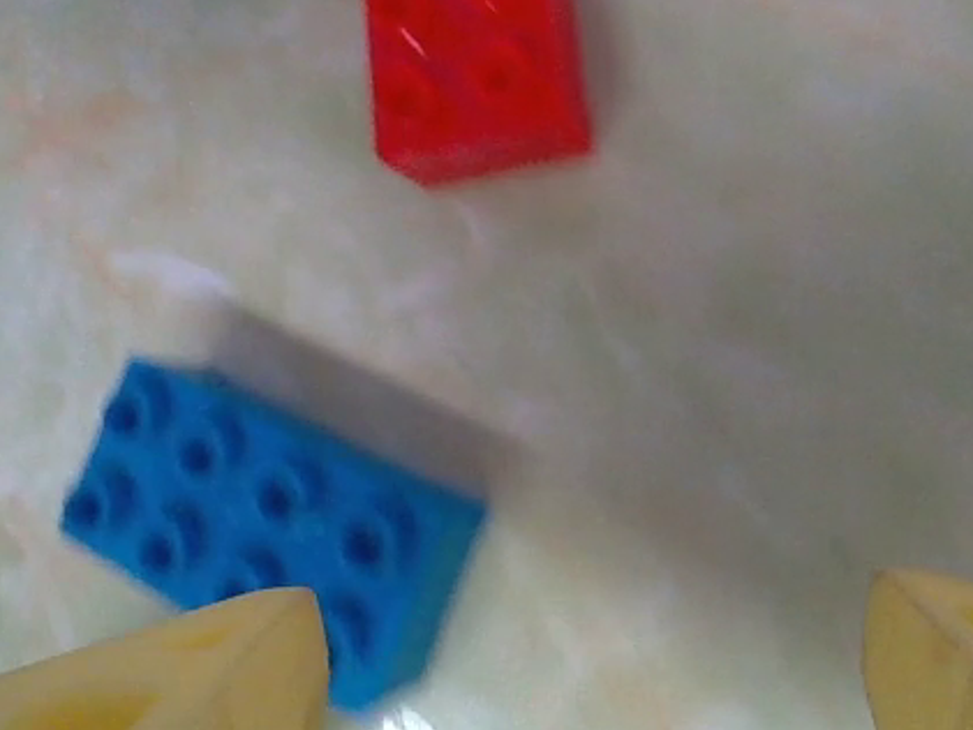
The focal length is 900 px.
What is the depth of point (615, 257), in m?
0.15
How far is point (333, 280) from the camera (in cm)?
16.4
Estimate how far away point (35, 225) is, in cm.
18.7
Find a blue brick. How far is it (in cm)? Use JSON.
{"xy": [269, 523], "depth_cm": 13.4}
